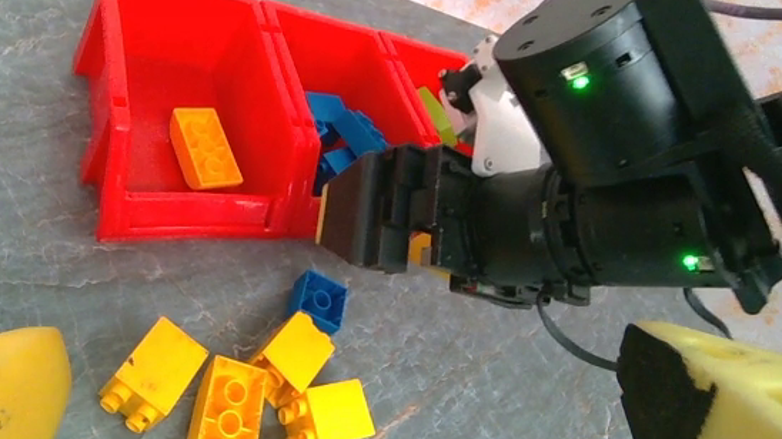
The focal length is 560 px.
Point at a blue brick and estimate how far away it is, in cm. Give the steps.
Position in the image: (318, 297)
Edge pixels: (292, 289), (343, 312)
Apparent span = √((343 - 292)² + (312 - 289)²) = 56 px
True span ≈ 3.7 cm
Distance from the camera = focal length × true span / apparent span = 560 × 3.7 / 56 = 37.0 cm
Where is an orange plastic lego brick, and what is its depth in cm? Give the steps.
Position in the image: (207, 164)
Edge pixels: (177, 157), (226, 139)
Apparent span = √((226 - 177)² + (157 - 139)²) = 52 px
True span ≈ 3.6 cm
Distance from the camera = focal length × true span / apparent span = 560 × 3.6 / 52 = 38.8 cm
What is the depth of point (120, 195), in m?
0.30
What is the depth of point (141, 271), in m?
0.34
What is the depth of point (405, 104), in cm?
45.4
